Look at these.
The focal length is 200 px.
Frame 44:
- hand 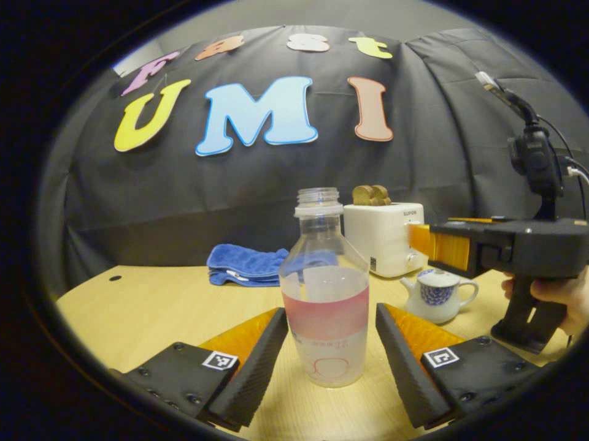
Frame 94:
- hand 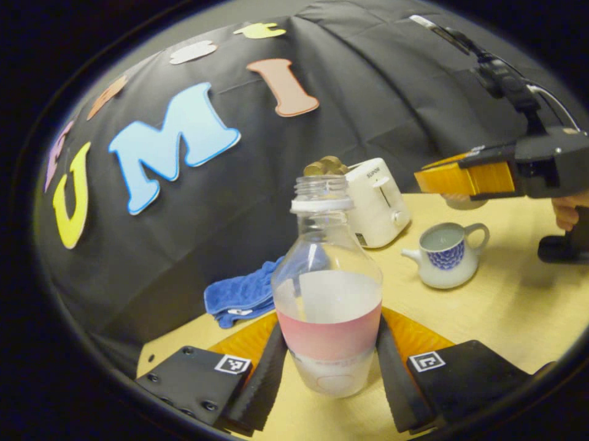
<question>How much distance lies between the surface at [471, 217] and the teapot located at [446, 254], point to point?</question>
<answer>As the crow flies, the surface at [471, 217] to the teapot located at [446, 254] is 0.216 metres.</answer>
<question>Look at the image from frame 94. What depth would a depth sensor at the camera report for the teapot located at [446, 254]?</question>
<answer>The teapot located at [446, 254] lies at roughly 0.173 metres from the camera.</answer>
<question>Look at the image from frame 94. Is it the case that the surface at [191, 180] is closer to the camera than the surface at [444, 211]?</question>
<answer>no</answer>
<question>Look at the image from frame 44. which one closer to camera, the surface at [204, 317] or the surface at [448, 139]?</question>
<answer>Of the surface at [204, 317] and the surface at [448, 139], nearest the camera position is the surface at [204, 317].</answer>
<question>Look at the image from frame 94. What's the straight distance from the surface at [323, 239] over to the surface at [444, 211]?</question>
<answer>Measured in 3D, the distance from the surface at [323, 239] to the surface at [444, 211] is 0.408 metres.</answer>
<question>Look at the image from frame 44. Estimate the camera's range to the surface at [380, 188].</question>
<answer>Measured from the camera, the surface at [380, 188] is 0.426 metres away.</answer>
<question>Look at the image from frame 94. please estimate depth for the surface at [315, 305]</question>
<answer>Along the camera's viewing axis, the surface at [315, 305] is 0.087 metres out.</answer>
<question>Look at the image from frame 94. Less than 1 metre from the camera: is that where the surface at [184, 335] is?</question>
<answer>yes</answer>
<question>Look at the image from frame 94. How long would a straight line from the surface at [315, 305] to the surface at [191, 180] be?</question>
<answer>The direct distance between the surface at [315, 305] and the surface at [191, 180] works out to 0.477 metres.</answer>
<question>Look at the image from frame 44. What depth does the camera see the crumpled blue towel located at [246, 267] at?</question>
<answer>The distance from the camera to the crumpled blue towel located at [246, 267] comes out to 0.482 metres.</answer>
